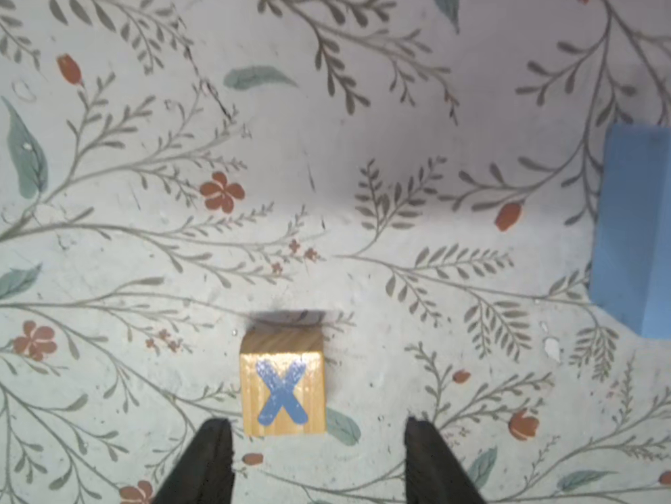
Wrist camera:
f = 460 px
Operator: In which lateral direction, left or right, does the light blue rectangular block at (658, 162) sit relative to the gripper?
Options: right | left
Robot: right
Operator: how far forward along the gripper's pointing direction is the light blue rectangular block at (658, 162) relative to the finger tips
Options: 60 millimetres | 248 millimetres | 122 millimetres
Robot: 60 millimetres
